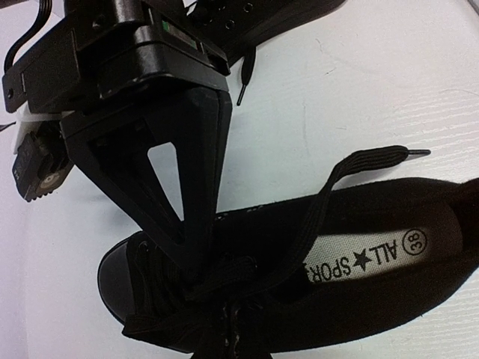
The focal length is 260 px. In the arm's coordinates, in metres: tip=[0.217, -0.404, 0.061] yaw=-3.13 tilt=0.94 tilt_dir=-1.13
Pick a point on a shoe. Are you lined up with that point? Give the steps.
Shoe: pixel (331, 267)
Spot straight below the gripper: (252, 299)
Gap right in the picture ~ 0.033 m
Gap up in the picture ~ 0.013 m
Picture right, in the arm's axes = (cos(yaw), sin(yaw)) = (cos(-3.13), sin(-3.13)) = (-1.000, -0.012)
Picture up, in the arm's axes = (-sin(yaw), cos(yaw)) = (0.012, -1.000)
Move = gap right * picture right + gap up * picture up = 0.033 * (-1.000, -0.012) + 0.013 * (0.012, -1.000) = (-0.033, -0.013) m
Target = tip + move = (0.217, -0.404) + (-0.033, -0.013) = (0.184, -0.417) m
Distance to move = sqrt((-0.033)**2 + (-0.013)**2) = 0.035 m
Lined up (within 0.02 m)? 0.035 >= 0.02, so no
